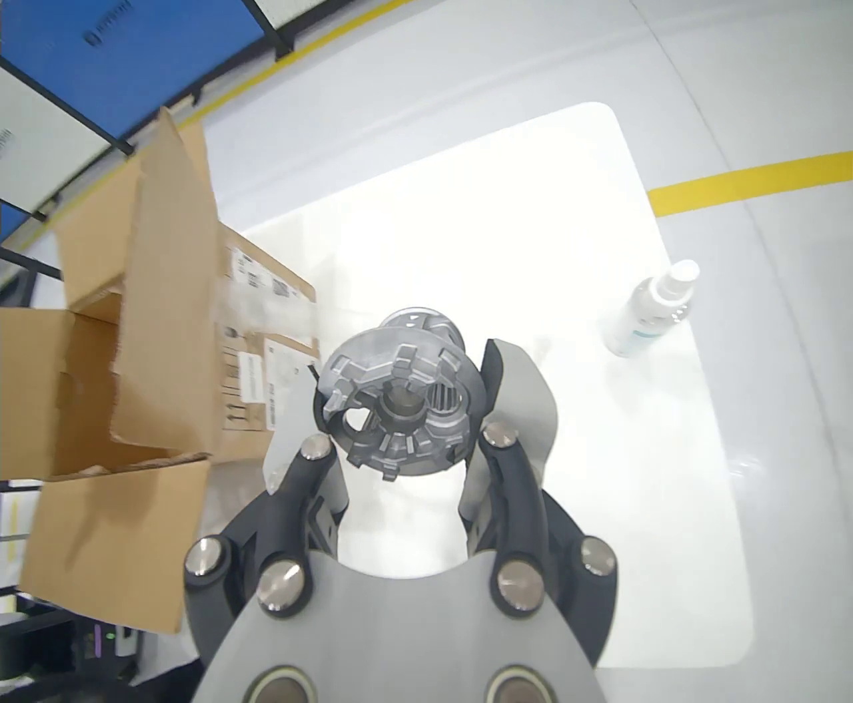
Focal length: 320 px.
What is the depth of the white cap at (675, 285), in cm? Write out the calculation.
Actual size: about 3.1 cm
Edge pixels: (655, 301), (698, 269)
Size in the image = sqrt((698 - 655)^2 + (301 - 269)^2) = 54 px
Depth = focal length * actual size / size in the image = 320 * 3.1 / 54 = 18.4 cm
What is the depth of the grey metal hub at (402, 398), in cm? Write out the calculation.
Actual size: about 5.4 cm
Edge pixels: (369, 330), (439, 471)
Size in the image = sqrt((439 - 369)^2 + (471 - 330)^2) = 157 px
Depth = focal length * actual size / size in the image = 320 * 5.4 / 157 = 11.0 cm
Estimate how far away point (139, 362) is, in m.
0.20
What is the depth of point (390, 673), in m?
0.05
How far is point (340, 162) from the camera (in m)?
1.43
